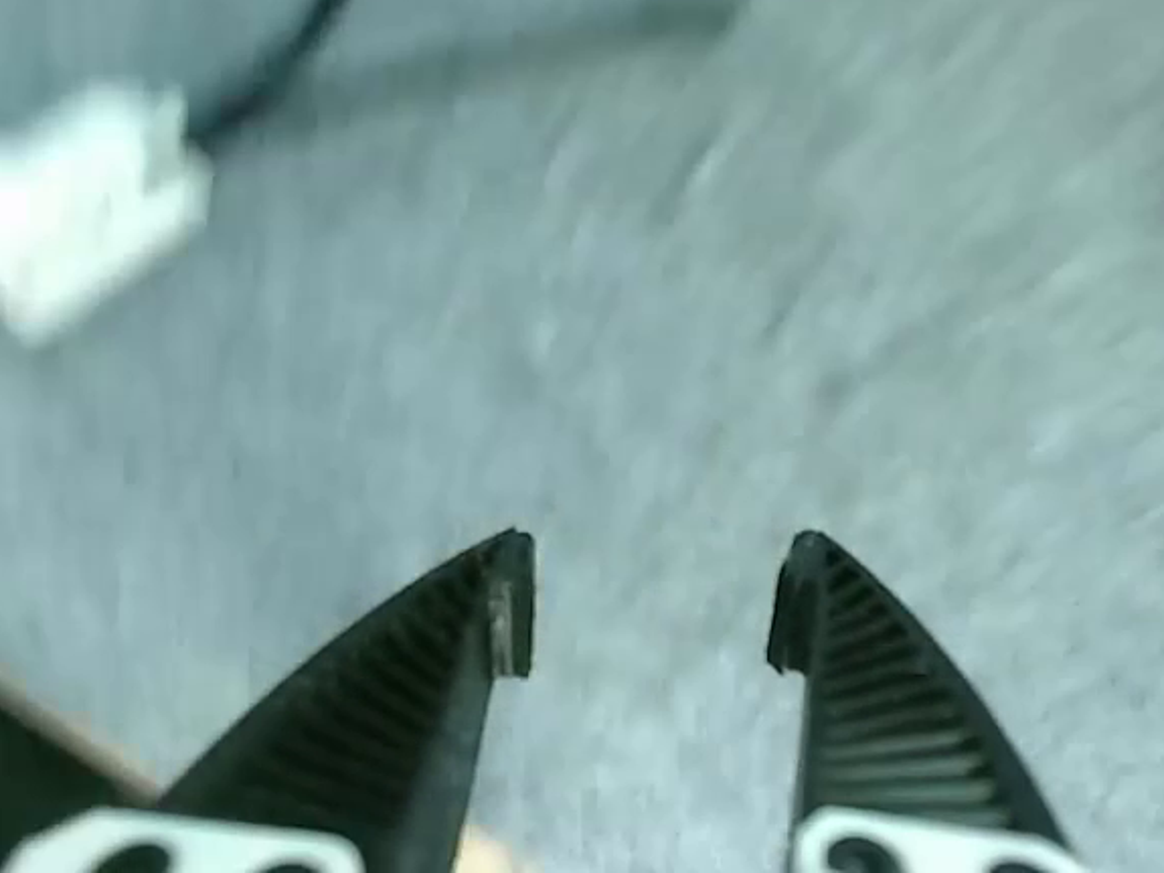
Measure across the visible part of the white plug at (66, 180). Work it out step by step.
True span ≈ 4.1 cm
Edge pixels: (47, 115), (102, 301)
Apparent span = √((102 − 47)² + (301 − 115)²) = 194 px
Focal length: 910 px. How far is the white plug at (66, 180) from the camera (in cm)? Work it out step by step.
Distance = focal length × true span / apparent span = 910 × 4.1 / 194 = 19.2 cm
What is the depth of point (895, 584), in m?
0.24
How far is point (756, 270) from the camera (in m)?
0.21
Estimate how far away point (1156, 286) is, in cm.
21.1
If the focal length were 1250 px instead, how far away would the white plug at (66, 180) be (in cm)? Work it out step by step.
Distance = focal length × true span / apparent span = 1250 × 4.1 / 194 = 26.4 cm
